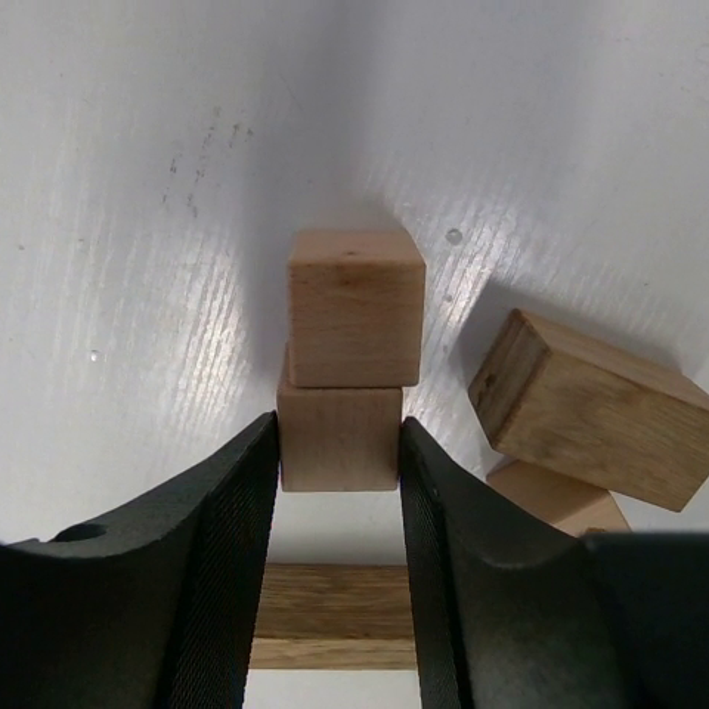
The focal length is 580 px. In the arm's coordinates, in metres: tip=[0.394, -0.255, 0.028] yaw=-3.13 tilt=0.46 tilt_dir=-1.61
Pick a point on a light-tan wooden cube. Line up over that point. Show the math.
Light-tan wooden cube: at (340, 435)
Where the gripper would land: (336, 426)
Error right in the picture ≈ 0.001 m
Error up in the picture ≈ 0.002 m
Picture right, in the arm's axes = (cos(yaw), sin(yaw)) = (cos(-3.13), sin(-3.13)) = (-1.000, -0.012)
Picture up, in the arm's axes = (-sin(yaw), cos(yaw)) = (0.012, -1.000)
Move = error right × picture right + error up × picture up = 0.001 × (-1.000, -0.012) + 0.002 × (0.012, -1.000) = (-0.001, -0.002) m
Goal = tip + move = (0.394, -0.255) + (-0.001, -0.002) = (0.393, -0.257) m
Length of the move = √((-0.001)² + (-0.002)²) = 0.002 m
Lined up before moving (within 0.02 m)? 0.002 < 0.02, so yes
